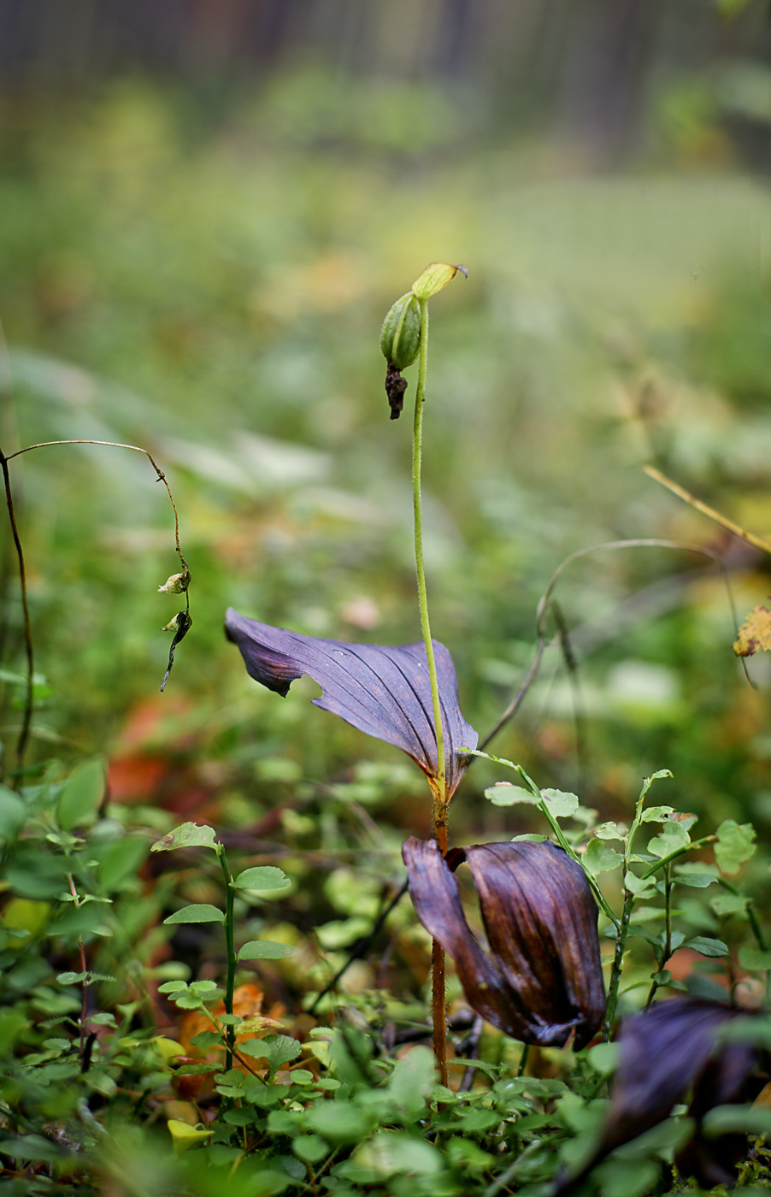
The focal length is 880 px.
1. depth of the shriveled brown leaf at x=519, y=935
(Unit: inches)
10.1 in
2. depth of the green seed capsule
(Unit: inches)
10.6 in
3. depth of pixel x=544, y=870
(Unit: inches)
10.6 in
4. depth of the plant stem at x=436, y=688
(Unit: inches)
11.2 in
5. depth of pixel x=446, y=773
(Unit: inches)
11.7 in
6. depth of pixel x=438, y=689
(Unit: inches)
12.7 in
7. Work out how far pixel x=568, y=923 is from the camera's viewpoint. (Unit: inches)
10.2 in
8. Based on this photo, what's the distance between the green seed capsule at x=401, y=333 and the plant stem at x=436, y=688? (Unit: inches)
4.4 in
